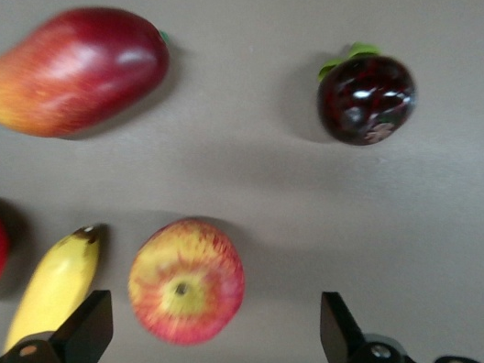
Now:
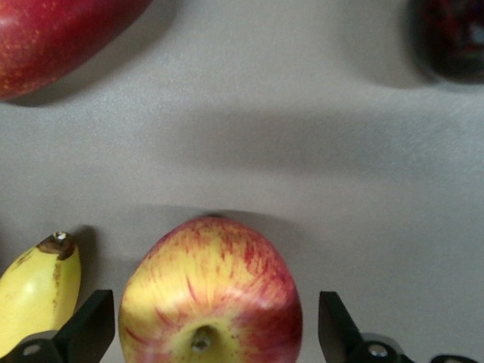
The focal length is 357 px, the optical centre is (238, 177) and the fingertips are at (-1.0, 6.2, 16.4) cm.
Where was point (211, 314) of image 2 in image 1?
[189, 273]
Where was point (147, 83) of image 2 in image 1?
[152, 129]
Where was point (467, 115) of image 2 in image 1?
[360, 162]
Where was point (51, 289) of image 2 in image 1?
[81, 263]
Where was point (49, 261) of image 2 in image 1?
[81, 244]
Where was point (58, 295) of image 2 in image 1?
[85, 267]
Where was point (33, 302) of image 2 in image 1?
[67, 272]
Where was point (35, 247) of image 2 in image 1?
[71, 235]
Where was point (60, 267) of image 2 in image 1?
[88, 248]
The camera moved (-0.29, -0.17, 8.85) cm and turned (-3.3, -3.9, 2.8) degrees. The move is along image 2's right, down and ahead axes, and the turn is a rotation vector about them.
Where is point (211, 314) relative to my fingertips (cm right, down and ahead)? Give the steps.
In image 1: (189, 273)
Lens distortion: small
With the camera's turn undone = (189, 273) rotated by (3.3, 3.9, -2.8) degrees = (218, 252)
Parallax in y = 252 - 314 = -62 px
Pixels from centre = 252 - 177 = 75 px
Depth = (focal length × move down - pixels from centre × move ahead) / parallax = (357 × (-0.17) - 75 × 8.85) / (-62) = (-60.69 - 663.75) / (-62) = -724.44 / (-62) = 11.7 cm
Right of the camera = (x - centre x) × depth / focal length = (211 - 238) × 11.7 / 357 = -0.9 cm
Down from the camera = (y - centre y) × depth / focal length = (314 - 177) × 11.7 / 357 = 4.5 cm
From the fingertips = (right, down, depth) - fingertips = (-0.9, 4.5, 11.7) - (-1.0, 6.2, 16.4) = (0.1, -1.7, -4.7) cm
Between the fingers? no
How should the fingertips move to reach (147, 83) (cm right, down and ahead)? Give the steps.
In image 1: (152, 129)
Lens distortion: small
With the camera's turn undone = (152, 129) rotated by (3.3, 3.9, -2.8) degrees = (174, 112)
Parallax in y = 112 - 83 = 29 px
Pixels from centre = 112 - 177 = -65 px
Depth = (focal length × move down - pixels from centre × move ahead) / parallax = (357 × (-0.17) - (-65) × 8.85) / 29 = (-60.69 - (-575.25)) / 29 = 514.56 / 29 = 17.7 cm
Right of the camera = (x - centre x) × depth / focal length = (147 - 238) × 17.7 / 357 = -4.5 cm
Down from the camera = (y - centre y) × depth / focal length = (83 - 177) × 17.7 / 357 = -4.7 cm
From the fingertips = (right, down, depth) - fingertips = (-4.5, -4.7, 17.7) - (-1.0, 6.2, 16.4) = (-3.5, -10.9, 1.3) cm
Between the fingers? no
